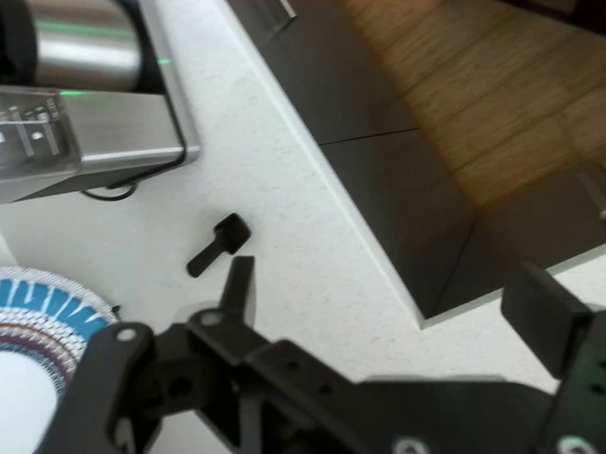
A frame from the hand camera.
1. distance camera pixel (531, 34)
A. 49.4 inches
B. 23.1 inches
A
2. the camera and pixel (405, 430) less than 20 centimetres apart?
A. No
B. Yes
B
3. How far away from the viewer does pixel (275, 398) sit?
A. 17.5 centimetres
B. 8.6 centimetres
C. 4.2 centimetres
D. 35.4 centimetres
B
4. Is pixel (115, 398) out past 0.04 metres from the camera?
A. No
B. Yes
B
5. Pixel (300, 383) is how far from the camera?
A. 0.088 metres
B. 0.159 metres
A
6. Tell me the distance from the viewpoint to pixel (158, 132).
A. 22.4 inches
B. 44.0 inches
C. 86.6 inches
A
